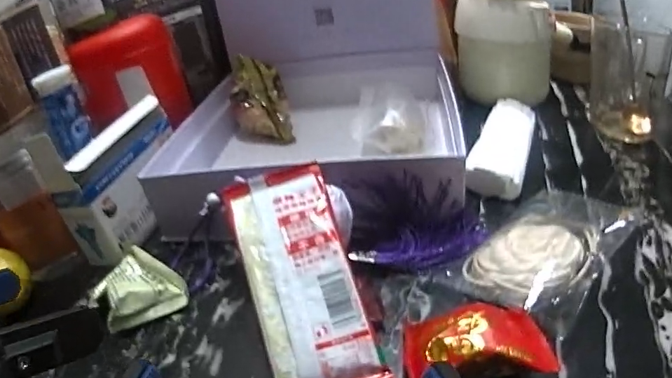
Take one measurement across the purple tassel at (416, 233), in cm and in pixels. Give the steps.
Physical size ≈ 5.5 cm
Edge pixels: (413, 175), (419, 269)
Size in the image = √((419 - 413)² + (269 - 175)²) = 94 px
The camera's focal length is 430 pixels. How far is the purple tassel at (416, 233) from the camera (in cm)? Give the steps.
Distance = focal length · physical size / size in the image = 430 · 5.5 / 94 = 25.2 cm
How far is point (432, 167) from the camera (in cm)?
23.6
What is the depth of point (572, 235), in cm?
21.2
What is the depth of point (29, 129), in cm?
27.7
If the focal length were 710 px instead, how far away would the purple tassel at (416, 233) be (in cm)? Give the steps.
Distance = focal length · physical size / size in the image = 710 · 5.5 / 94 = 41.5 cm
